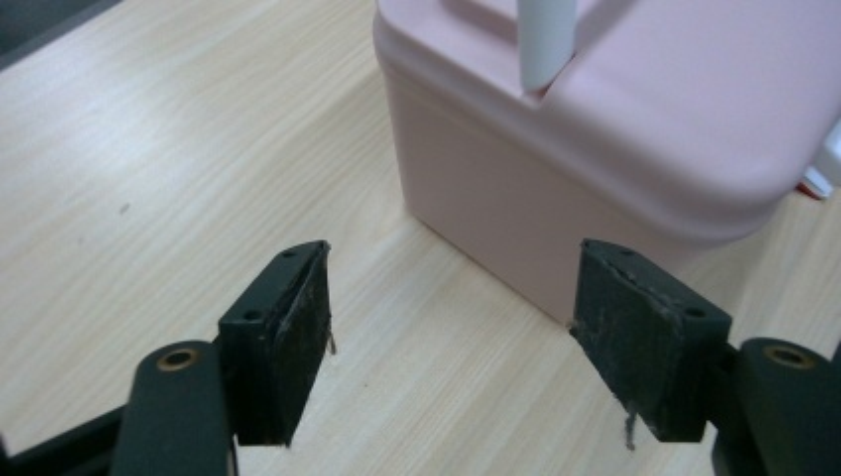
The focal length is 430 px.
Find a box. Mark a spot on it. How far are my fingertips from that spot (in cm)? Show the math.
Where the fingertips would meet: at (459, 263), depth ~ 11.2 cm
Box: at (596, 149), depth ~ 14.6 cm
Ahead = object depth - fingertip depth = 14.6 - 11.2 = 3.4 cm
Right of the fingertips ~ 5.0 cm
Down from the fingertips ~ -3.7 cm
Distance = sqrt(ahead**2 + right**2 + down**2) = sqrt(3.4**2 + 5.0**2 + (-3.7)**2) = 7.1 cm
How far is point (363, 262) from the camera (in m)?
0.266
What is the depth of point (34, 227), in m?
0.284
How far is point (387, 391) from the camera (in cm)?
23.1
